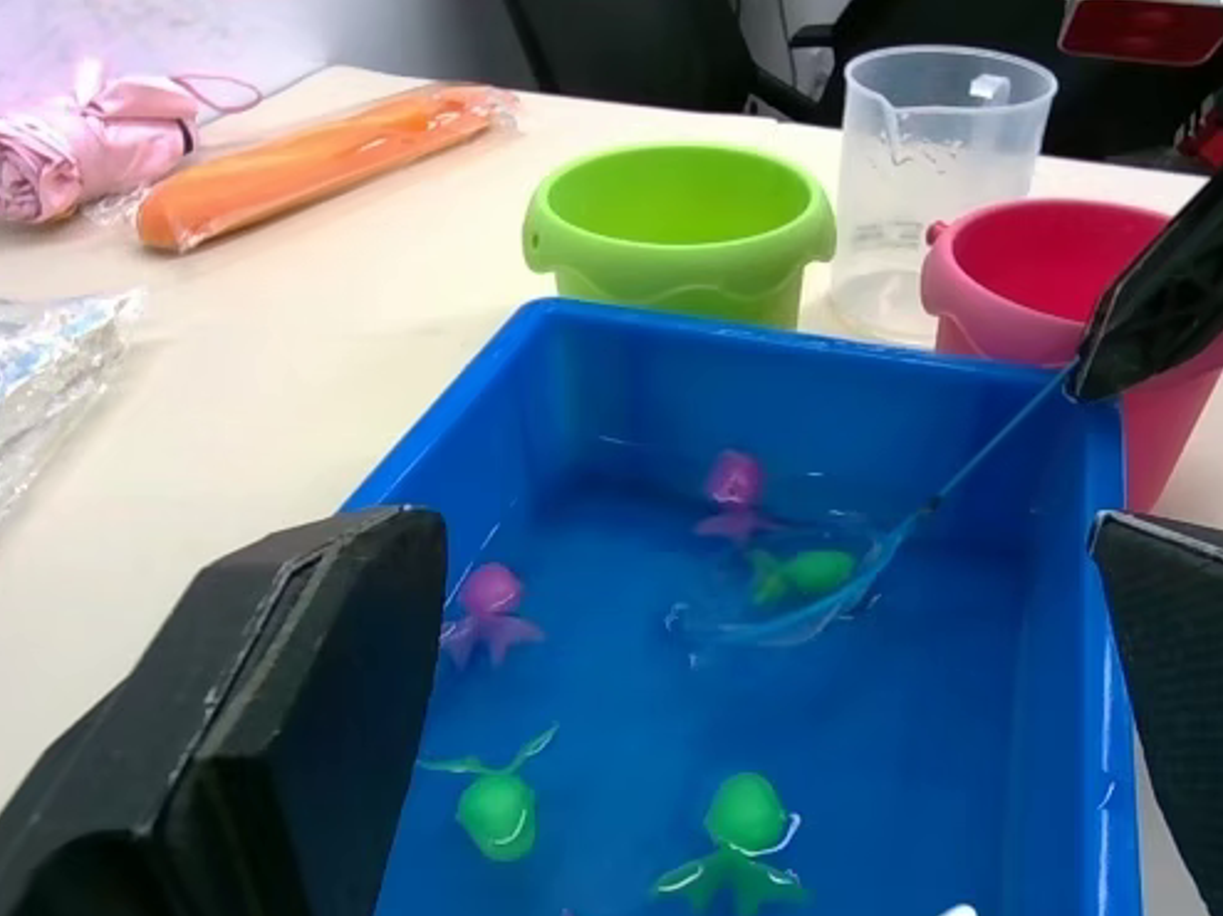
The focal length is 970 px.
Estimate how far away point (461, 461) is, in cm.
29.5
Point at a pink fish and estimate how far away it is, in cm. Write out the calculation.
Location: (488, 590)
Opposite edges: (464, 581), (504, 652)
Apparent size = sqrt((504 - 464)^2 + (652 - 581)^2) = 81 px
Actual size: about 2.6 cm
Distance from the camera = focal length * actual size / apparent size = 970 * 2.6 / 81 = 31.1 cm
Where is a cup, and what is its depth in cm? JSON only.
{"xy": [664, 196], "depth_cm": 39.7}
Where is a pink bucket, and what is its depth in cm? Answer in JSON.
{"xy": [1018, 276], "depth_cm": 38.1}
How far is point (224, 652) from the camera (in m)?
0.06
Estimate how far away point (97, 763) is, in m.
0.06
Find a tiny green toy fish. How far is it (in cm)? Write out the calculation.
Location: (748, 825)
Opposite edges: (708, 836), (803, 899)
Apparent size = sqrt((803 - 708)^2 + (899 - 836)^2) = 114 px
Actual size: about 2.8 cm
Distance from the camera = focal length * actual size / apparent size = 970 * 2.8 / 114 = 23.8 cm
